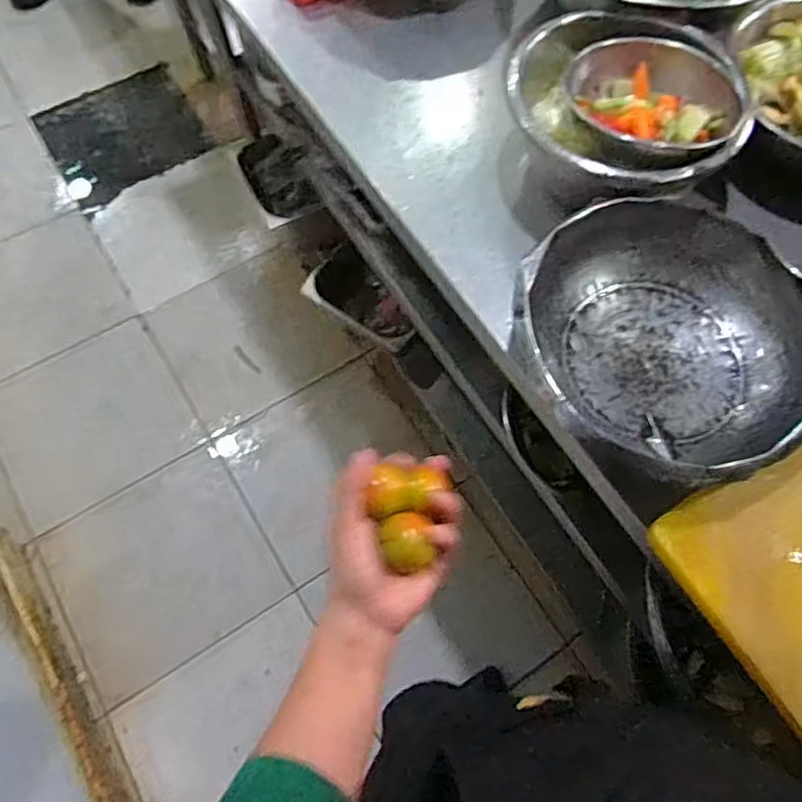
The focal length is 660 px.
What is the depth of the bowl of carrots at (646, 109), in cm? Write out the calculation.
Edge pixels: (568, 101), (750, 102)
Physical size: about 19.3 cm
Apparent size = sqrt((750 - 568)^2 + (102 - 101)^2) = 182 px
Distance = focal length * physical size / apparent size = 660 * 19.3 / 182 = 70.0 cm
